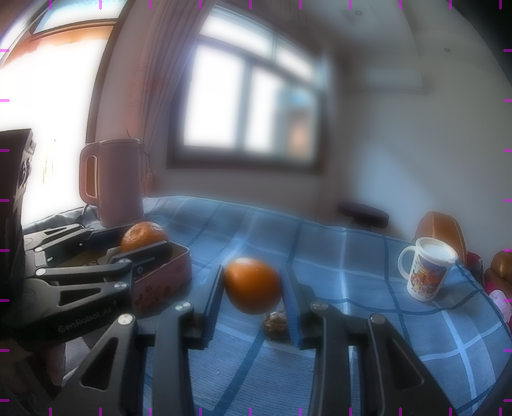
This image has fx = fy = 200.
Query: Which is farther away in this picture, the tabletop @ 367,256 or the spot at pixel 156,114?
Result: spot at pixel 156,114
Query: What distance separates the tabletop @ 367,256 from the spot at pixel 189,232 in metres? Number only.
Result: 0.39
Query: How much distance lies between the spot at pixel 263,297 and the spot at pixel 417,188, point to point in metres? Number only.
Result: 2.47
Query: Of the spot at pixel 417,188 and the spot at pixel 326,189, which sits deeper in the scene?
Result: spot at pixel 326,189
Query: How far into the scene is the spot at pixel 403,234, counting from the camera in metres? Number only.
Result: 1.82
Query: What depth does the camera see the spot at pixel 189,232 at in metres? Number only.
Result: 0.43
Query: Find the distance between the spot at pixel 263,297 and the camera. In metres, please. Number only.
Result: 0.10
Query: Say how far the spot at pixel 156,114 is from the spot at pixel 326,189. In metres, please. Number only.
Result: 2.08
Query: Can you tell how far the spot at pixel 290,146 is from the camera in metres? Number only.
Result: 2.03
